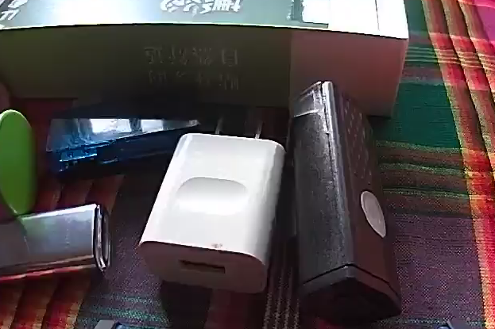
What gripper opening do I need for the white charger? -> Roughly 32 millimetres.
How far does the camera sit from the white charger? -> It's about 120 millimetres away.
